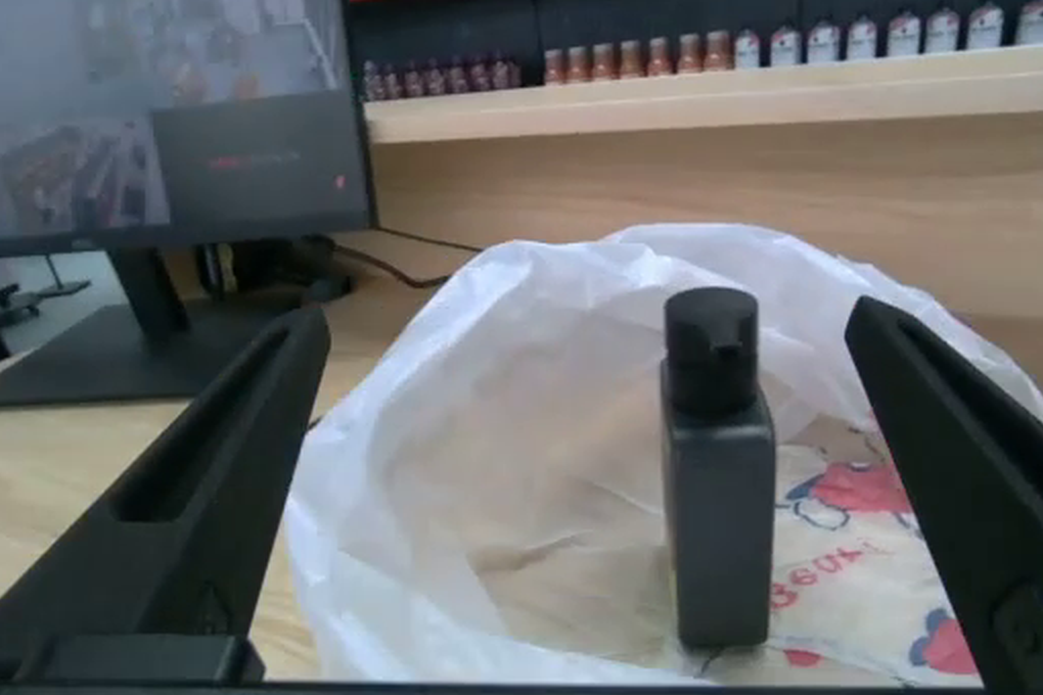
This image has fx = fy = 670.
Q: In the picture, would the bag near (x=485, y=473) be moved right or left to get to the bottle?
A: right
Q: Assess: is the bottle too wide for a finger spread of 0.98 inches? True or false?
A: true
